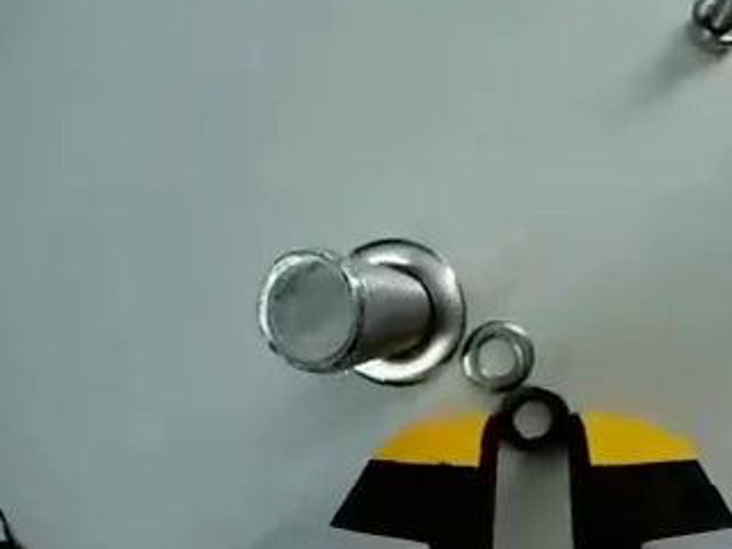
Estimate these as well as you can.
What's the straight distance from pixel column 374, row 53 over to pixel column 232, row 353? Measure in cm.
The segment joining pixel column 374, row 53 and pixel column 232, row 353 has a length of 11 cm.
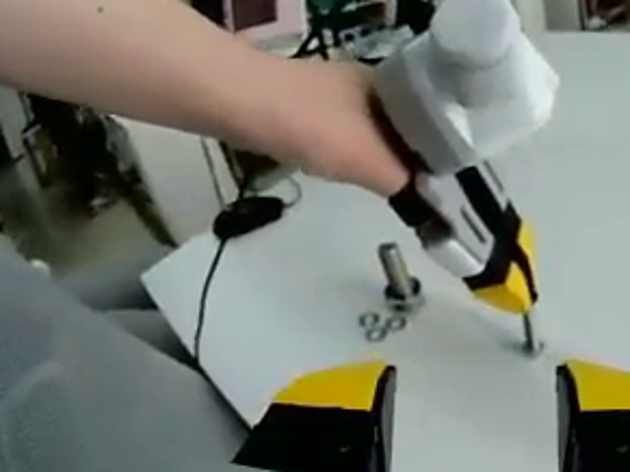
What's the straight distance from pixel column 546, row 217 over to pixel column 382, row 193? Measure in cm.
The segment joining pixel column 546, row 217 and pixel column 382, row 193 has a length of 29 cm.
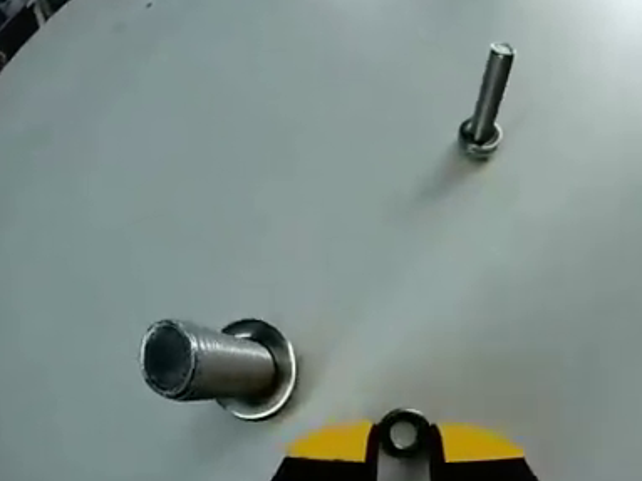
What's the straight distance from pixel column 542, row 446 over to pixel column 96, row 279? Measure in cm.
The segment joining pixel column 542, row 446 and pixel column 96, row 279 has a length of 23 cm.
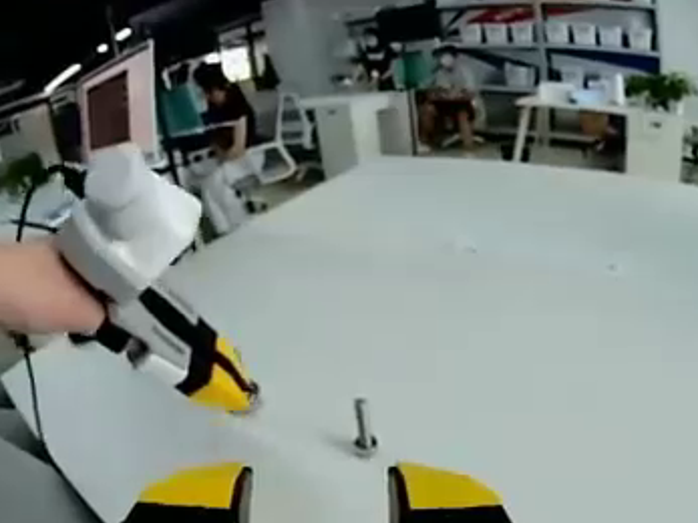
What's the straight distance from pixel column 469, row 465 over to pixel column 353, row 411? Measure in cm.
The segment joining pixel column 469, row 465 and pixel column 353, row 411 has a length of 12 cm.
